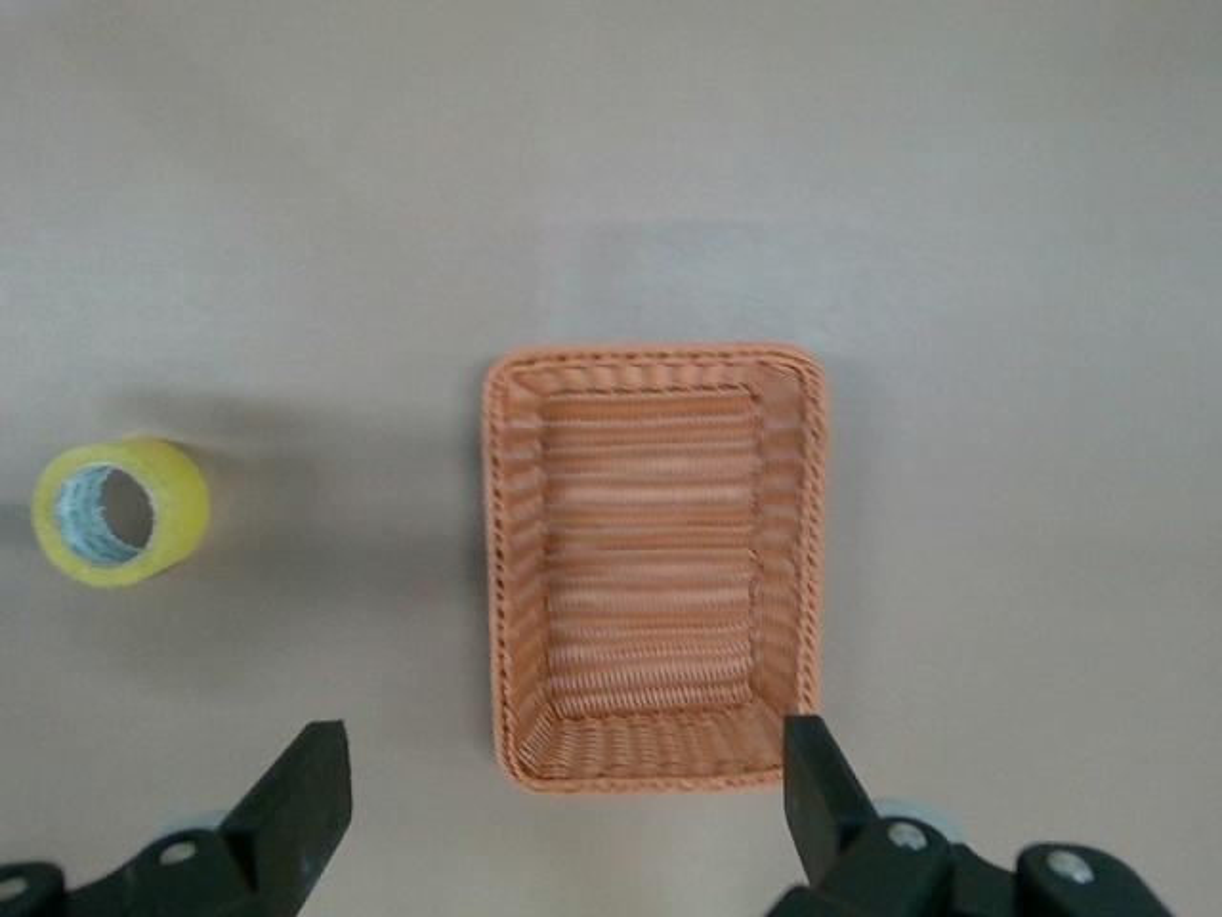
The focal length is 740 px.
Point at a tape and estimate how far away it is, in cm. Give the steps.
Pixel: (79, 539)
Opposite edges: (111, 442), (131, 583)
Apparent size = √((131 − 111)² + (583 − 442)²) = 142 px
True size ≈ 10.8 cm
Depth = focal length × true size / apparent size = 740 × 10.8 / 142 = 56.3 cm
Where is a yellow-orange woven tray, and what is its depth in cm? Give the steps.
Pixel: (655, 472)
Opposite edges: (654, 345), (660, 789)
Apparent size = √((660 − 654)² + (789 − 345)²) = 444 px
True size ≈ 34.1 cm
Depth = focal length × true size / apparent size = 740 × 34.1 / 444 = 56.8 cm
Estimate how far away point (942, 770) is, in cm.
62.7
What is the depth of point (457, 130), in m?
0.554
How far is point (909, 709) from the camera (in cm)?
62.0
